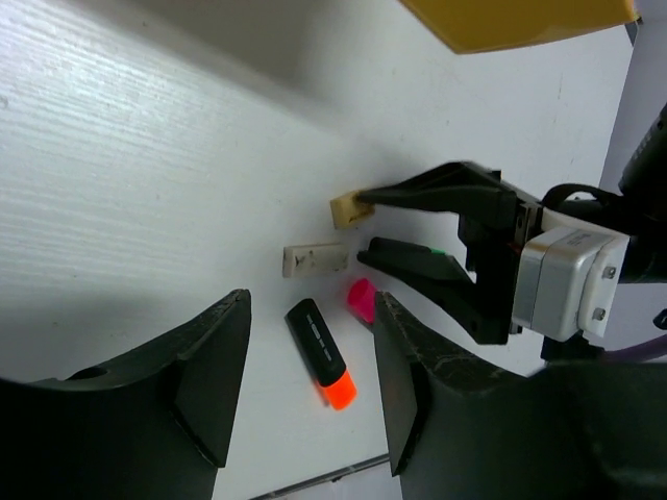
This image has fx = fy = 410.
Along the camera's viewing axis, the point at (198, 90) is 0.227 m out.
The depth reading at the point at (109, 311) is 0.218 m.
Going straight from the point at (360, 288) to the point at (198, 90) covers 0.190 m.
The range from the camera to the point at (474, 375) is 0.072 m.
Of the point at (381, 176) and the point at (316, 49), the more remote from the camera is the point at (381, 176).
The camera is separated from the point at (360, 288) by 0.337 m.
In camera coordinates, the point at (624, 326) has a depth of 0.723 m.
